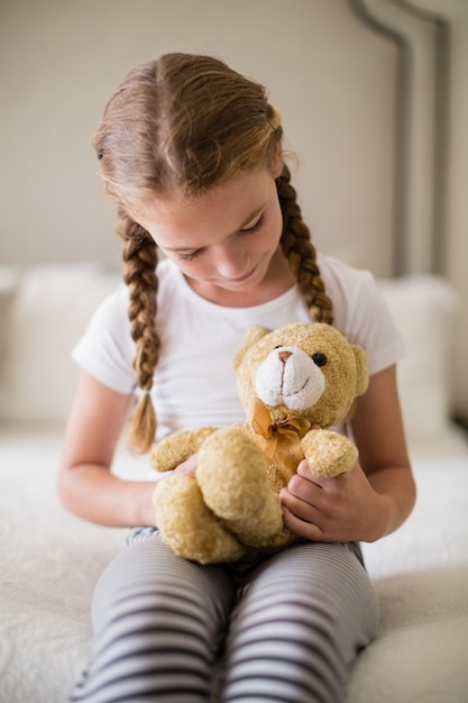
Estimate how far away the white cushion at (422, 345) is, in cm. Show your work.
Edge pixels: (413, 275), (441, 433)
Real size ≈ 38.3 cm
Size in pixels = sqrt((441 - 413)^2 + (433 - 275)^2) = 160 px
Focal length ≈ 700 px
Distance = focal length * real size / size in pixels = 700 * 38.3 / 160 = 167.6 cm
